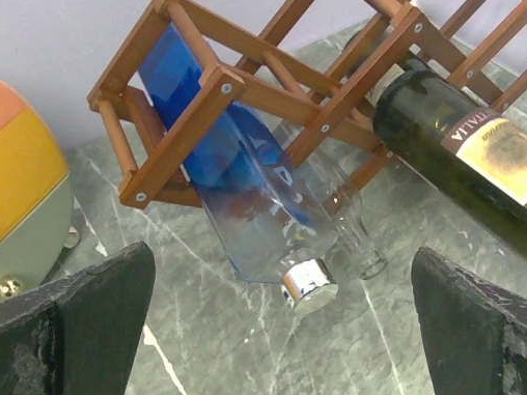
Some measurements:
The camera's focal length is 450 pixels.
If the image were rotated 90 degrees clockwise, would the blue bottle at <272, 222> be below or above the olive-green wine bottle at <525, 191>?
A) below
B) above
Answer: B) above
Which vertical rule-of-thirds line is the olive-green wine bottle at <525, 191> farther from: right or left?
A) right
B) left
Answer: B) left
